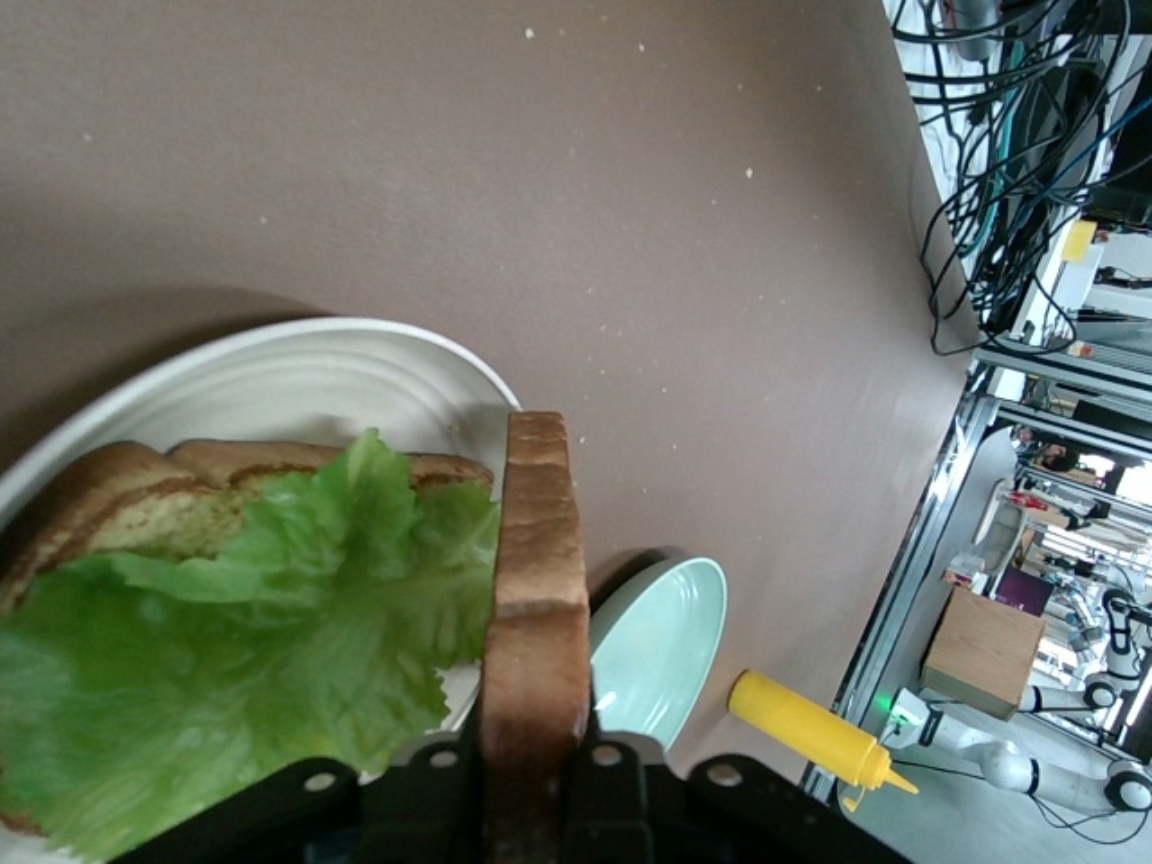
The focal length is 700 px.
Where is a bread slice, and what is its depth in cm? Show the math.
Position in the image: (126, 495)
Endpoints: (146, 447), (177, 556)
Apparent size = √((177 − 146)² + (556 − 447)²) = 113 px
Actual size ≈ 2.8 cm
Depth = focal length × actual size / apparent size = 700 × 2.8 / 113 = 17.3 cm
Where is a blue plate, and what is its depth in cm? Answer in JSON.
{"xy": [657, 629], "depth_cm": 49.1}
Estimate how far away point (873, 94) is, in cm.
48.4
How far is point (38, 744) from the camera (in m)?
0.159
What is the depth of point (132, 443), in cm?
16.8
